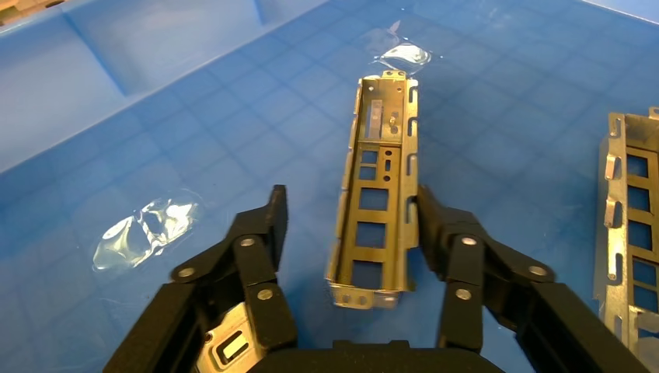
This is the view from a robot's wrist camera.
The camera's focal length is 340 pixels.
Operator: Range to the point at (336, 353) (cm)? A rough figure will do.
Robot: 7 cm
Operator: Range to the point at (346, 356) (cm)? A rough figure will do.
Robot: 7 cm
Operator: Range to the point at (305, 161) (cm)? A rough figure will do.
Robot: 23 cm
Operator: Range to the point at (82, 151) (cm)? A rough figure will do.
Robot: 26 cm
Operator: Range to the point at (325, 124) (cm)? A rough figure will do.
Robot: 24 cm
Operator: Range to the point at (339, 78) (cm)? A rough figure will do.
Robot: 27 cm
